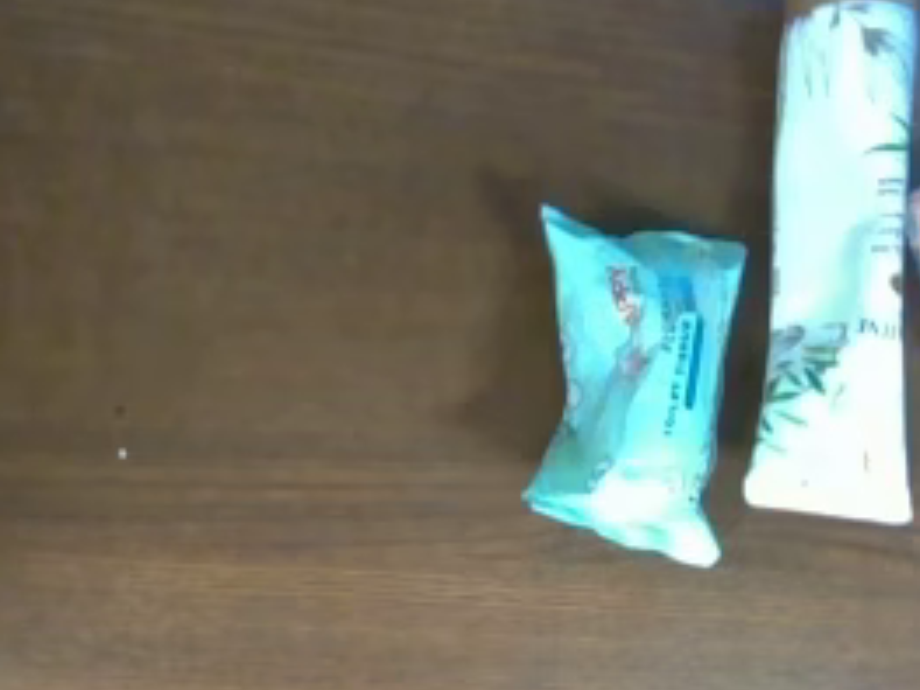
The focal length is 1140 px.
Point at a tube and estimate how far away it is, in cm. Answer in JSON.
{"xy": [834, 418], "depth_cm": 40.0}
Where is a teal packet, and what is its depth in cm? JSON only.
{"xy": [648, 285], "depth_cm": 40.0}
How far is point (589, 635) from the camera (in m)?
0.435
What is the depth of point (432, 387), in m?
0.431
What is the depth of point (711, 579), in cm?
44.3
